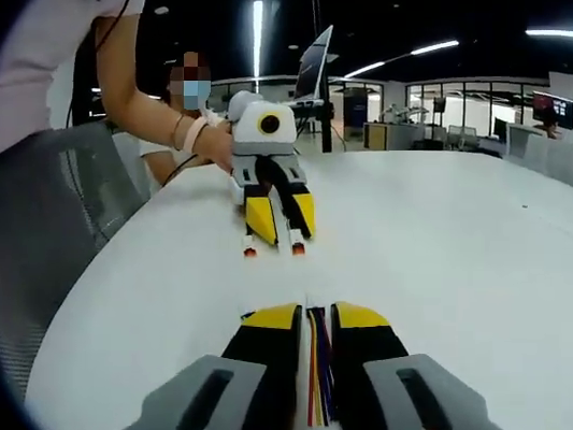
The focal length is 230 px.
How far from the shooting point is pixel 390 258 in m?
0.166

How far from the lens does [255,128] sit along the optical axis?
0.245 m

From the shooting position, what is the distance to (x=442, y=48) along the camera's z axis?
9.295ft

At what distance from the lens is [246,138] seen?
249 millimetres

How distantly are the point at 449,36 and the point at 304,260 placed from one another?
4.732 meters

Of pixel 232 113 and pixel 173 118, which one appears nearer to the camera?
pixel 232 113

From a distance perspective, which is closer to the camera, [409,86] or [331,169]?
[331,169]

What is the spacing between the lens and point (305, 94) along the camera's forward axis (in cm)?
62.6

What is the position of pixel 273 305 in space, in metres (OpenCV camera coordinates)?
(-0.009, 0.057, 0.135)

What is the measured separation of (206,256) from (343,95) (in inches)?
233.14

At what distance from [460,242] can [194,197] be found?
361 millimetres

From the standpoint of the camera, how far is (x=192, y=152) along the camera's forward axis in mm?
318

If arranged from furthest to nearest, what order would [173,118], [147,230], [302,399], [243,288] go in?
[173,118]
[147,230]
[243,288]
[302,399]

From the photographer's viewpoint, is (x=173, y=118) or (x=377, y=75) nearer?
(x=173, y=118)

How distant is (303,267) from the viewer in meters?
0.169

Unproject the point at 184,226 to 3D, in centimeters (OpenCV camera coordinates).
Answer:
(-12.0, 1.4, 24.8)

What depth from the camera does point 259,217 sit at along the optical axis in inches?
7.92

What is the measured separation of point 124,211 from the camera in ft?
0.925

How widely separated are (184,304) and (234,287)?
3.9 centimetres

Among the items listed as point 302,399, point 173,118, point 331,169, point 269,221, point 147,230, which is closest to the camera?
point 302,399

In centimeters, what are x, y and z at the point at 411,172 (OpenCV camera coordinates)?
(25.2, -8.6, 40.8)

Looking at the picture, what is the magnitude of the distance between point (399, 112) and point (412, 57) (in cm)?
145.8

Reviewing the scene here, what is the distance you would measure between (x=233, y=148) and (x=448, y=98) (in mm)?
6333
